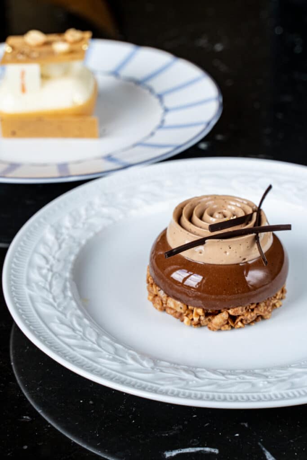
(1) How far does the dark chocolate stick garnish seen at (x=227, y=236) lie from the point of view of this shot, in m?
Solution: 0.473 metres
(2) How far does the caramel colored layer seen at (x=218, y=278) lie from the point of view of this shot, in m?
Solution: 0.476 metres
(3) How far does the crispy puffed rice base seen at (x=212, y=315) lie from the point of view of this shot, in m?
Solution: 0.484 metres
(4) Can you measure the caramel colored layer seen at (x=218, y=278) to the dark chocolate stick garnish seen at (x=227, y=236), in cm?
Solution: 2.2 centimetres
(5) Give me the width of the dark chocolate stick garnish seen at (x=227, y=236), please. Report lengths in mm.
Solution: 3 millimetres
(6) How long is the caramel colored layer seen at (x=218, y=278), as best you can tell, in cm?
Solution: 7.0 centimetres
